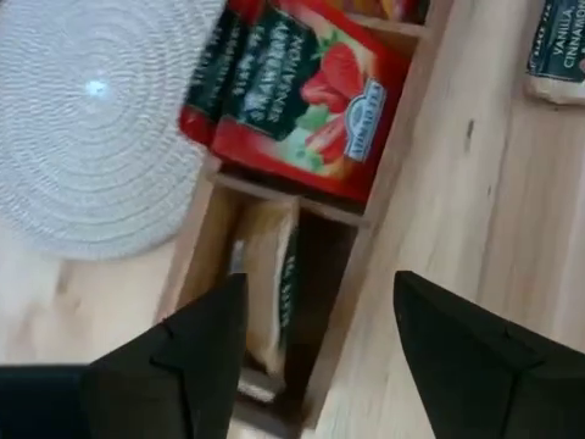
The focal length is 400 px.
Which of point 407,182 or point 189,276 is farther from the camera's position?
point 407,182

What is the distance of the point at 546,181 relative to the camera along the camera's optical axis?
0.181 meters

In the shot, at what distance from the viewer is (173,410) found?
0.055 m

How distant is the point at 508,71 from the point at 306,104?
11.0 cm

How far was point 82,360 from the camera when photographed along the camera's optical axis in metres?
0.227

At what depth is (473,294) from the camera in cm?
18.4

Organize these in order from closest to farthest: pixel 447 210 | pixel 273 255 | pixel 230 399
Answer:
pixel 230 399 < pixel 273 255 < pixel 447 210

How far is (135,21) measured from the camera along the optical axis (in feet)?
0.748

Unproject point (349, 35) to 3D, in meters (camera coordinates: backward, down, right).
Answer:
(-0.152, -0.070, 0.022)

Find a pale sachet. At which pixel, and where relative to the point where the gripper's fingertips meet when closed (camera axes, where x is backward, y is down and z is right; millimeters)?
(269, 287), offset (-35, 5, -17)

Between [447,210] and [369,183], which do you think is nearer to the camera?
[369,183]

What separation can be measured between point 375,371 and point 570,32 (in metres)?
0.180

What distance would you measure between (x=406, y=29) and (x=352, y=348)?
0.143 metres

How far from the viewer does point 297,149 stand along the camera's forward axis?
0.486 feet

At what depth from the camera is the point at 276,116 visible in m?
0.141

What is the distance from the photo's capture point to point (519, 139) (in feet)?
0.605

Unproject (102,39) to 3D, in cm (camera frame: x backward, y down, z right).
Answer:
(-23.2, -10.7, -11.2)

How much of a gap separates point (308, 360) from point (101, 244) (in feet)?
0.435
